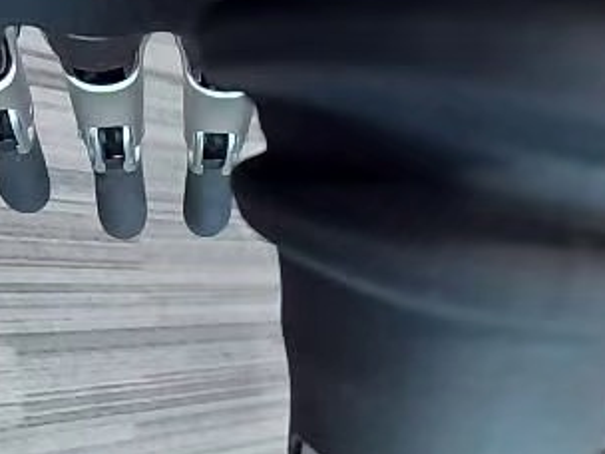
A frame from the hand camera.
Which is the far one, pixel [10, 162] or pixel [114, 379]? pixel [114, 379]
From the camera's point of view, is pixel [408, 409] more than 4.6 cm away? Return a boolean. true
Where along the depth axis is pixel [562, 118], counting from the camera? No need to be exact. about 5 cm
